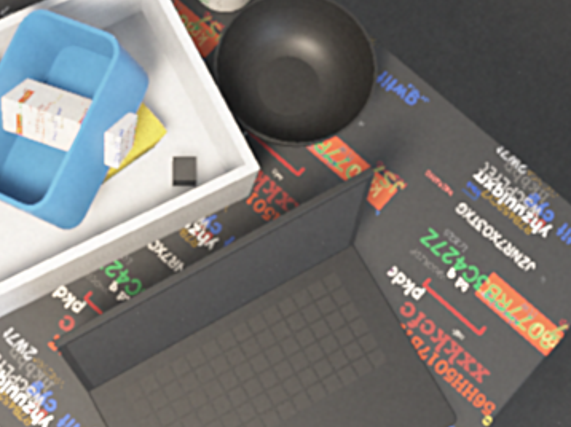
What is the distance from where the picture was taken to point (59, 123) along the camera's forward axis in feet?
3.381

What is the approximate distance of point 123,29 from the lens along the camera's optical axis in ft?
3.971

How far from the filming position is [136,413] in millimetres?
1111

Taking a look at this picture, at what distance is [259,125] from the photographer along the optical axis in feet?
3.905

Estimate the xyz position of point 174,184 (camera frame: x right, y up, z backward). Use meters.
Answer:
(-0.123, 0.033, -1.169)

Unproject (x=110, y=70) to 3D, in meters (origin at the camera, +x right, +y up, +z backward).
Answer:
(-0.164, 0.135, -0.986)

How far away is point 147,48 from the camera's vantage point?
3.966ft

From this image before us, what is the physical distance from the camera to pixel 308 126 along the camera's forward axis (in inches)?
47.38

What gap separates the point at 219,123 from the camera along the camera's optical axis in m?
1.105

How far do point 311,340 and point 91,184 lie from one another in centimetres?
29.9

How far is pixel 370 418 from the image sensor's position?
114.2 centimetres
